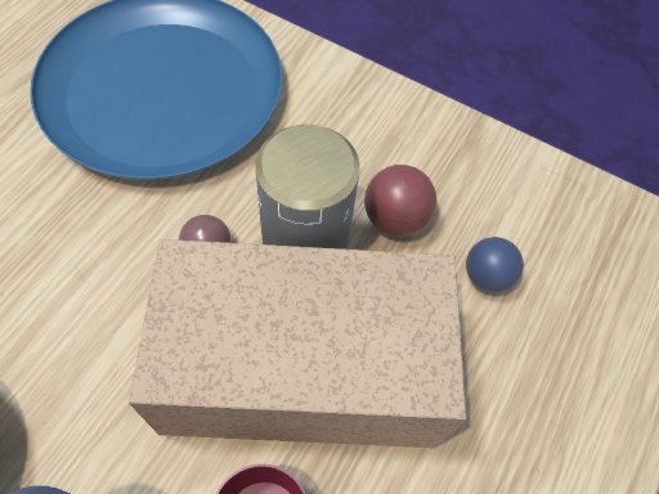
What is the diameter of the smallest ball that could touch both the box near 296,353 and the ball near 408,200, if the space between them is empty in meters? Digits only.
0.049
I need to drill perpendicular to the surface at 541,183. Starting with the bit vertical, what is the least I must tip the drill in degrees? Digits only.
0
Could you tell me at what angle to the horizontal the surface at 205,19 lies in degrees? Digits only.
28
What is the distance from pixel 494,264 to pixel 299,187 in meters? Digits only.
0.165
